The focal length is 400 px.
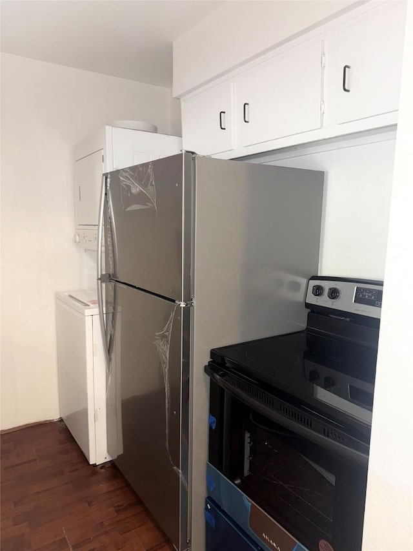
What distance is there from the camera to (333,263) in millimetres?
1783

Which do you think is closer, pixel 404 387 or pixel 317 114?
pixel 404 387

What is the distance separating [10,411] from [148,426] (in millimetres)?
1371

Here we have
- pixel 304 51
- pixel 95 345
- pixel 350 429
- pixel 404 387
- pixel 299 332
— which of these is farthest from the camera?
pixel 95 345

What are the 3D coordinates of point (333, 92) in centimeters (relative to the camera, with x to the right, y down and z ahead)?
(44, -64, 138)

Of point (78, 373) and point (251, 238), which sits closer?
point (251, 238)

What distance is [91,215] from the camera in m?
2.40

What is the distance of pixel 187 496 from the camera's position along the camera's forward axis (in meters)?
1.57

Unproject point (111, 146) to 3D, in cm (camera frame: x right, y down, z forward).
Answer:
(-52, -70, 216)

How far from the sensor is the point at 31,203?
8.52ft

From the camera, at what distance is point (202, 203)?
1.44 meters

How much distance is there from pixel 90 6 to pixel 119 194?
870 mm

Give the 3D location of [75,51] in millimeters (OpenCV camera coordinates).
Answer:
(-784, -1332, 2367)

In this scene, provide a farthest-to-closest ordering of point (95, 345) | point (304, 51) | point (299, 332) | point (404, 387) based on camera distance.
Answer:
1. point (95, 345)
2. point (299, 332)
3. point (304, 51)
4. point (404, 387)

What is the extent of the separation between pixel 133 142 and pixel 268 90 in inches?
35.2

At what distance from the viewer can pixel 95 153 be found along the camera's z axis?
228cm

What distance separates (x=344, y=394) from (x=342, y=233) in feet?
2.60

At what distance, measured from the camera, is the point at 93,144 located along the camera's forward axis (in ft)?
7.54

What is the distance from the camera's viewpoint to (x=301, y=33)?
1.44 meters

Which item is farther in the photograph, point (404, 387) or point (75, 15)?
point (75, 15)

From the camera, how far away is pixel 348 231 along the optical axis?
5.63 ft

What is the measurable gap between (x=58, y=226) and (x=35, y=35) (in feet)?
3.67

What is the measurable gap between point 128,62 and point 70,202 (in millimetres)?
979
